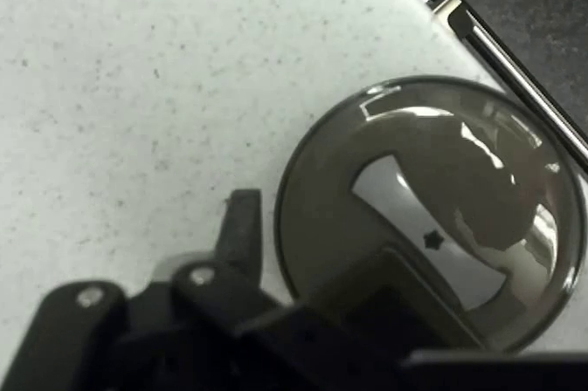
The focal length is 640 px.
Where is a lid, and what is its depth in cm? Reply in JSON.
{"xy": [431, 174], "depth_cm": 22.7}
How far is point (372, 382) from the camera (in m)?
0.082
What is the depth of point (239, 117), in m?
0.242
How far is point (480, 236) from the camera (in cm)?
22.8
